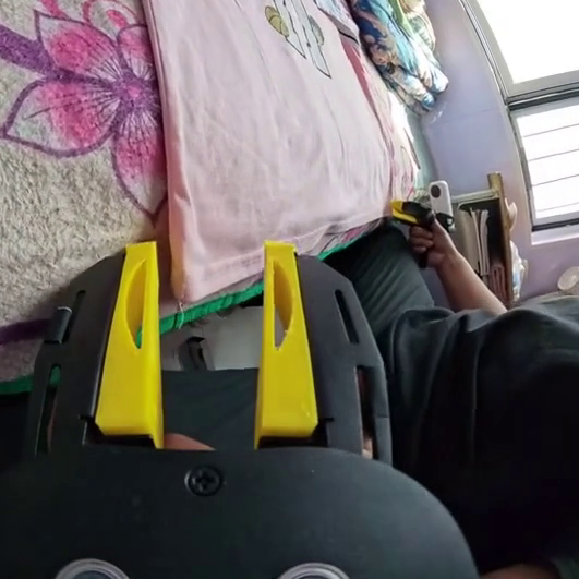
pixel (x=394, y=227) distance from lens (cm) ... 83.2
measured depth of pixel (x=47, y=156) (cm) ... 10.9
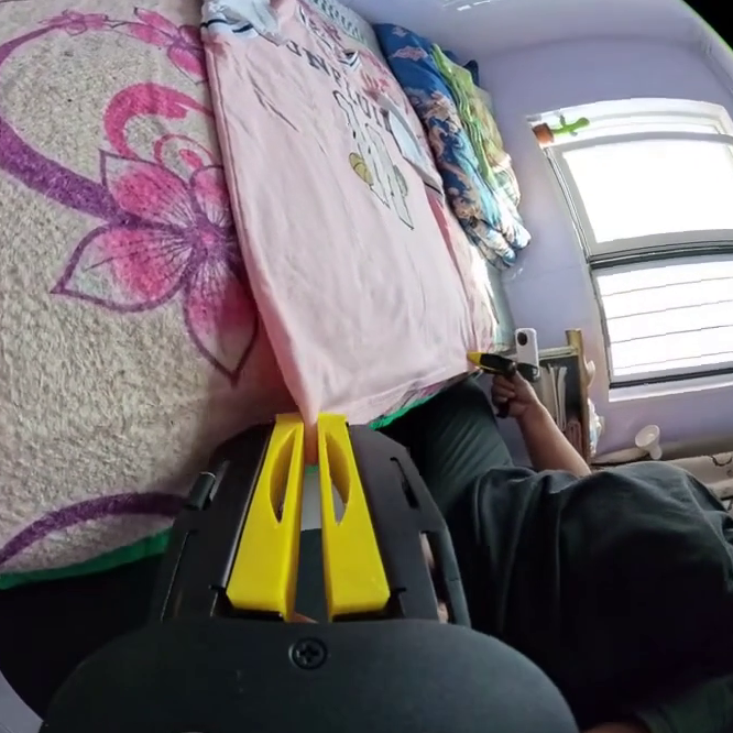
pixel (x=426, y=291) distance from lens (cm) ... 51.5
measured depth of pixel (x=348, y=321) (cm) ... 28.5
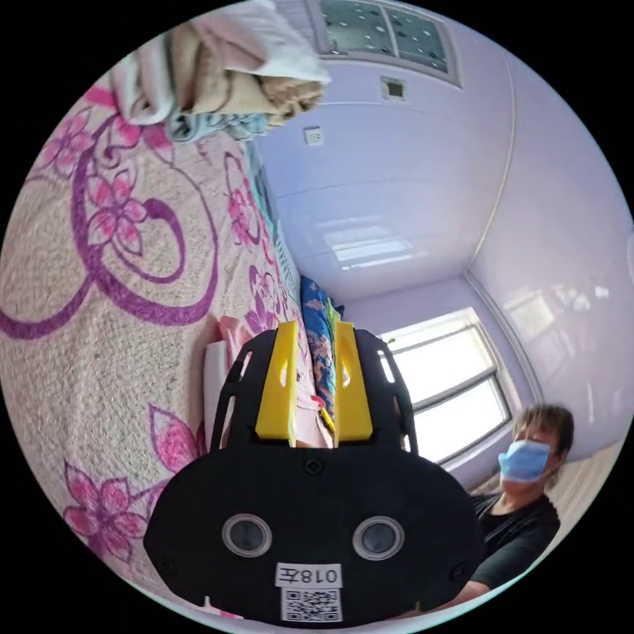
pixel (x=457, y=308) distance from lens (cm) ... 219.2
measured depth of pixel (x=187, y=412) (cm) ... 13.9
